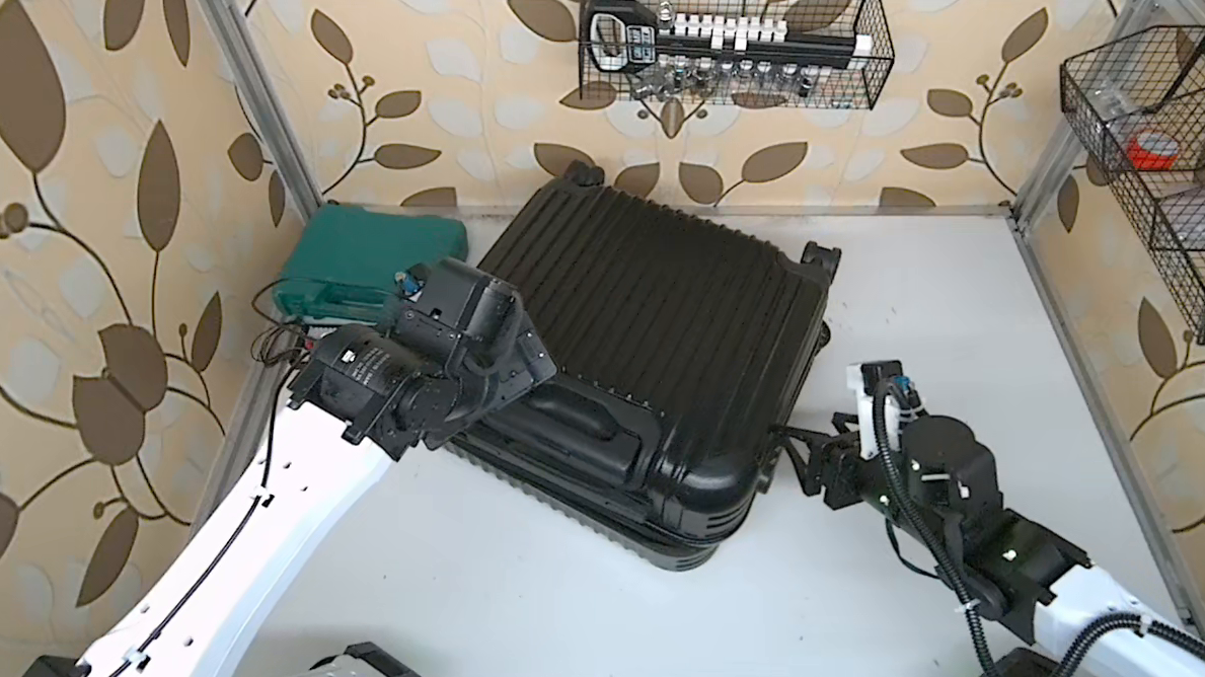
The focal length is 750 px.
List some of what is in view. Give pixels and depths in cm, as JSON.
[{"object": "black socket tool set", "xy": [659, 55], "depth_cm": 88.6}]
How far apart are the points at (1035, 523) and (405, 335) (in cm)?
52.7
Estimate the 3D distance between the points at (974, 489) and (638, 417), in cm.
31.3
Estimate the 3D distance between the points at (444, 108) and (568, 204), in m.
0.307
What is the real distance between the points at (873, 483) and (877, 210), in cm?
69.0
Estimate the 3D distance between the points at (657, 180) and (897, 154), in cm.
38.5
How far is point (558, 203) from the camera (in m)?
0.951
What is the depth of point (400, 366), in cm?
47.3
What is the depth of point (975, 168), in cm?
120.4
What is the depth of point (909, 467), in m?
0.619
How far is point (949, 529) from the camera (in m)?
0.612
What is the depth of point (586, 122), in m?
1.138
